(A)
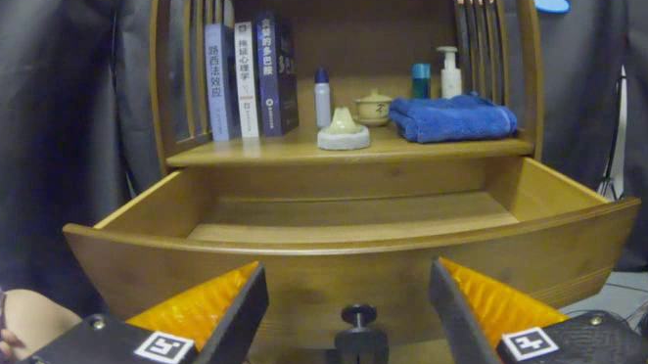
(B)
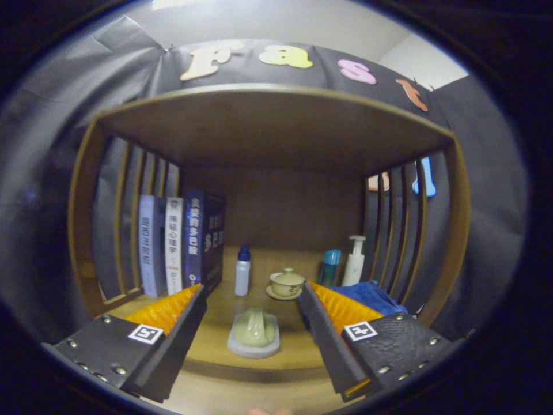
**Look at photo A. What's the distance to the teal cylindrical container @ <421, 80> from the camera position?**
The depth is 60.1 centimetres.

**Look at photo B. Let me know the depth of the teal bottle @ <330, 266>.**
Maybe 40.8 centimetres.

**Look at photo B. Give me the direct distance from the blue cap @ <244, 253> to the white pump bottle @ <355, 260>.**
About 26.5 centimetres.

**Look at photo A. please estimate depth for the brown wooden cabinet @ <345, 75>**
I'd estimate 69.7 centimetres.

